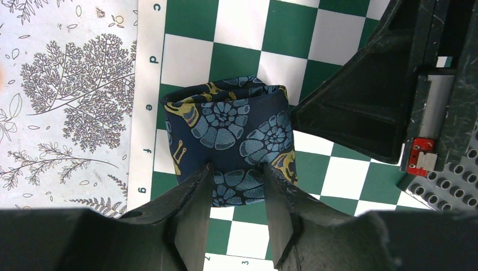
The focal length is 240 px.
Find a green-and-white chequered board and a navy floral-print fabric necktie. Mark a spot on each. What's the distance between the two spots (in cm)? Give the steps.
Green-and-white chequered board: at (287, 40), depth ~ 18.5 cm
Navy floral-print fabric necktie: at (229, 128), depth ~ 13.8 cm
Difference in the image plane ~ 8.1 cm
Depth difference = 18.5 - 13.8 = 4.7 cm
Straight-line distance = sqrt(difference in the image plane**2 + depth difference**2) = sqrt(8.1**2 + 4.7**2) = 9.4 cm
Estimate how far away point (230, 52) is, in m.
0.19
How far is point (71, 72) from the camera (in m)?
0.19
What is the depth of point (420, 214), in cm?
3.4
